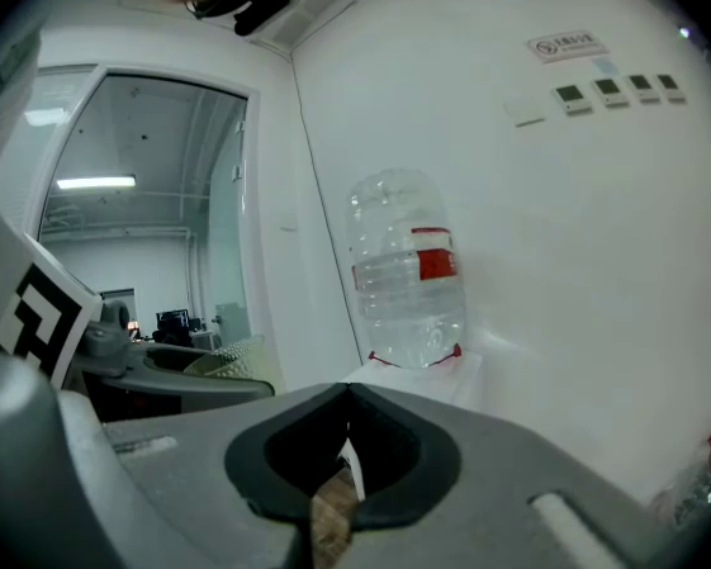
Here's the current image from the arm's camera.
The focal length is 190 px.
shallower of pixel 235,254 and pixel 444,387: Pixel 444,387
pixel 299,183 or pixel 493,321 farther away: Pixel 299,183
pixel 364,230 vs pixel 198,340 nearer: Pixel 364,230
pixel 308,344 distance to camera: 91 cm
